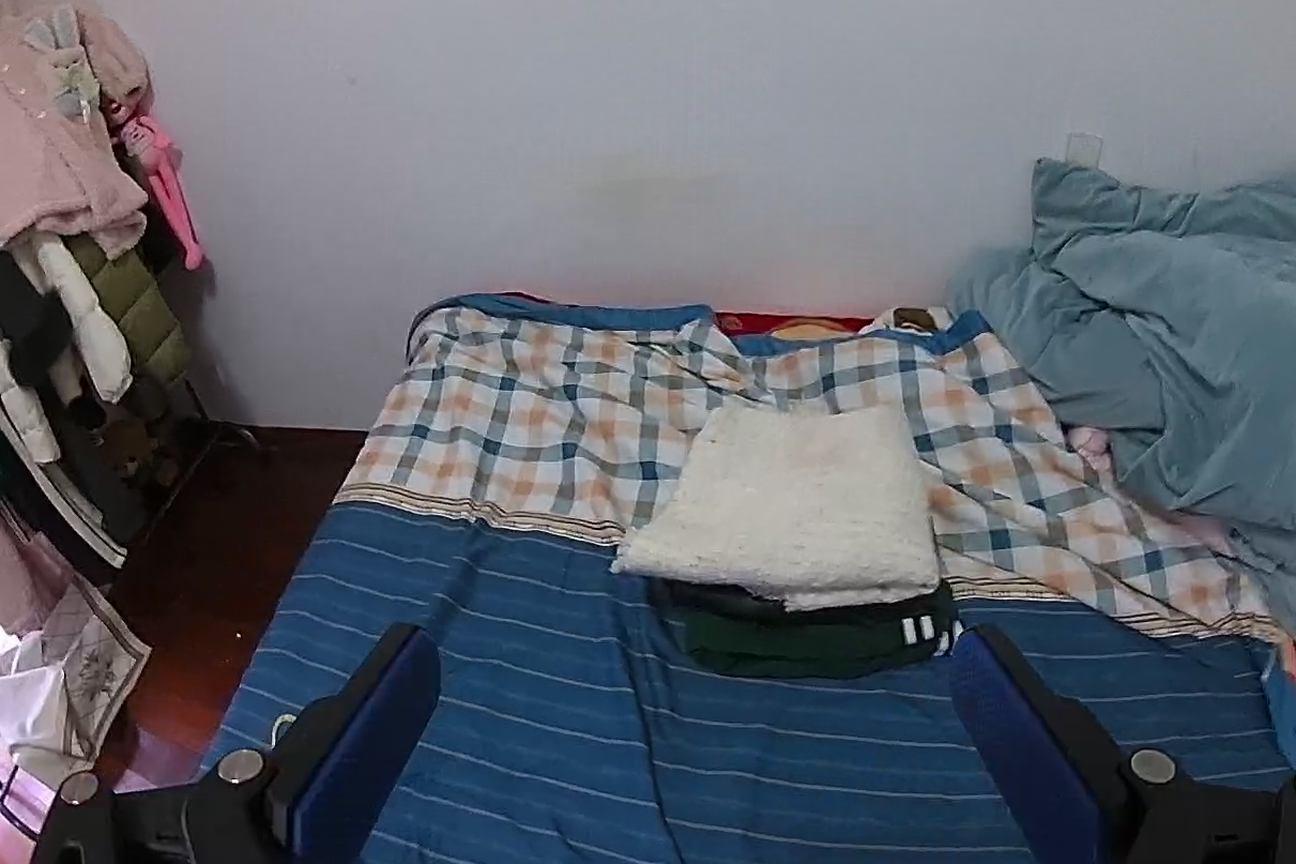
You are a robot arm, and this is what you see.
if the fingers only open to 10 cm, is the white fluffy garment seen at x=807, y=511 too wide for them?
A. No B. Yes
B
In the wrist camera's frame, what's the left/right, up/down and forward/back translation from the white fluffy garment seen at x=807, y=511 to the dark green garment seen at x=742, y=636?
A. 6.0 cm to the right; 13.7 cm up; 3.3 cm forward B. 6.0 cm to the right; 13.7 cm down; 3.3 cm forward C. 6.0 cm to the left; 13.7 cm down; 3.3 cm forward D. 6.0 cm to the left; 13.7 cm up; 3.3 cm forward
C
